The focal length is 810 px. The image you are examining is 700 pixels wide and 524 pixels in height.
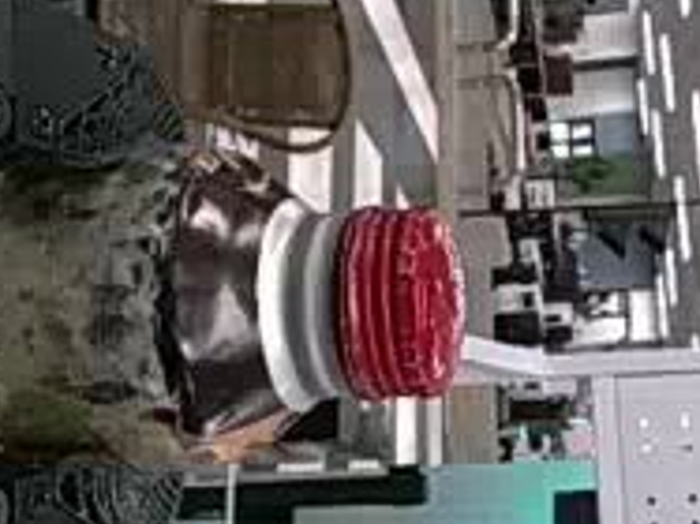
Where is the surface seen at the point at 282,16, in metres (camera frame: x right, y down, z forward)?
(-0.145, -0.561, 1.937)

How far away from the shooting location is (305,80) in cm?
189.8

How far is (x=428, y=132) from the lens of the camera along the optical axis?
7.295 m

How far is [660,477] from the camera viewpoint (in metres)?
0.472

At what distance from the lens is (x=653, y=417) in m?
0.485

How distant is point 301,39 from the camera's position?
75.55 inches

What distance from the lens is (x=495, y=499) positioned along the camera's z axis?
2097 mm

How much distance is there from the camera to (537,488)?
207.3 centimetres

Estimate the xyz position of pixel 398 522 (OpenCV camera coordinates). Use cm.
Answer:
(13.4, 70.3, 215.7)

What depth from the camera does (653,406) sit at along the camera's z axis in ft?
1.598

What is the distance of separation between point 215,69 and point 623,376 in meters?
1.590

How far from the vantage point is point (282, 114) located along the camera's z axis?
1891mm

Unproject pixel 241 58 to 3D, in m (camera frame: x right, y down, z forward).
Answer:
(-0.237, -0.462, 1.928)
